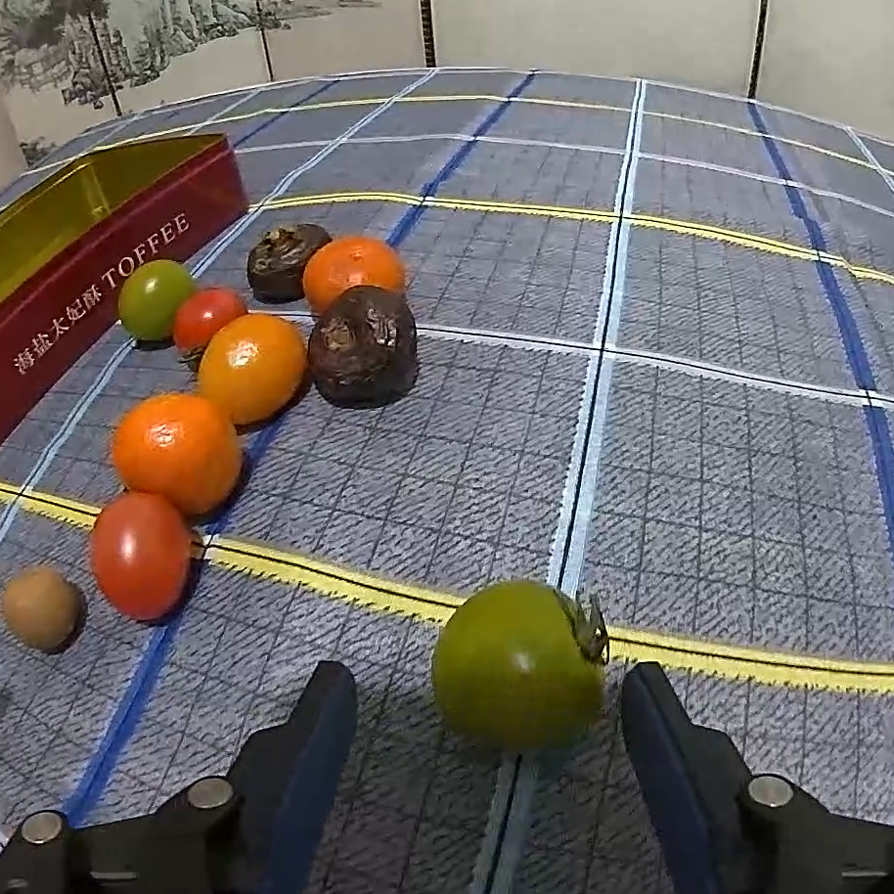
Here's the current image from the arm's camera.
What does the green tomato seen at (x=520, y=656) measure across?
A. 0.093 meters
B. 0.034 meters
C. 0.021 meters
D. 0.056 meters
B
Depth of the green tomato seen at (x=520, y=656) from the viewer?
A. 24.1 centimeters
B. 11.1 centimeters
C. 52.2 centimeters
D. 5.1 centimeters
B
